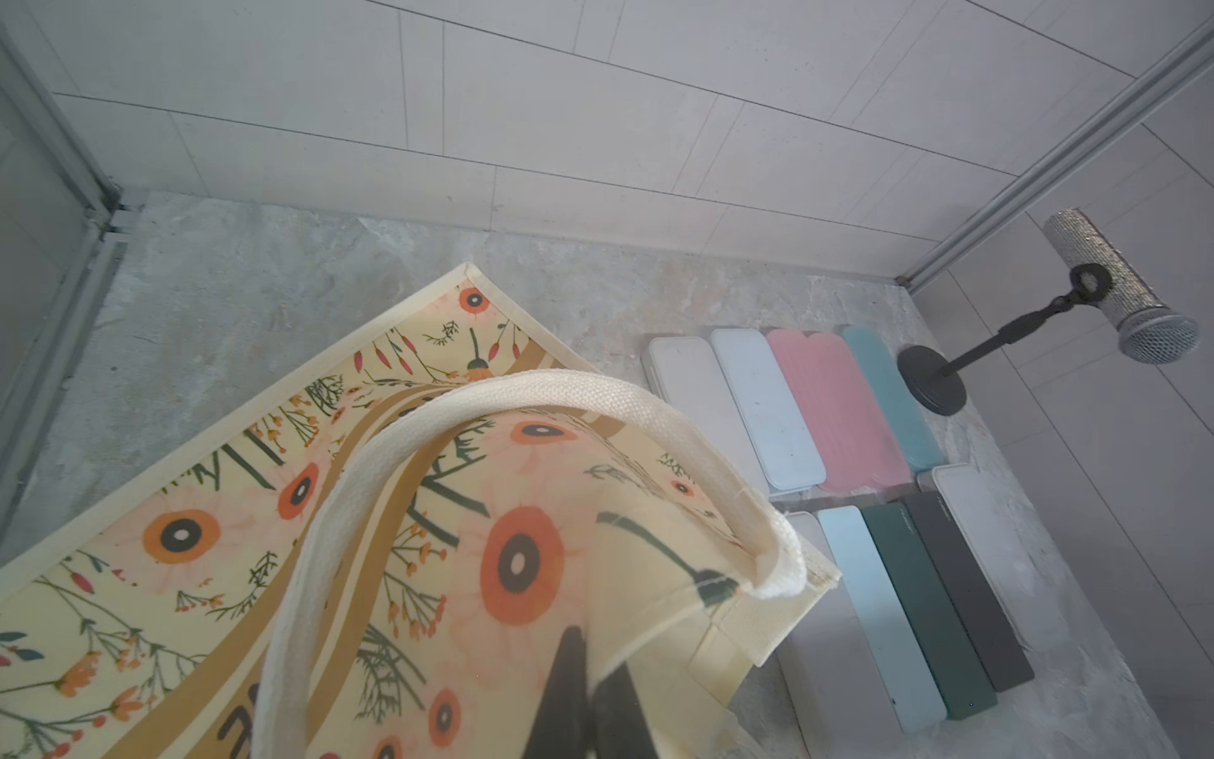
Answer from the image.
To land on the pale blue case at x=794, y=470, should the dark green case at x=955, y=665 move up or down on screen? up
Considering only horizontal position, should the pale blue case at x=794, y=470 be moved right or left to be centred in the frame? left
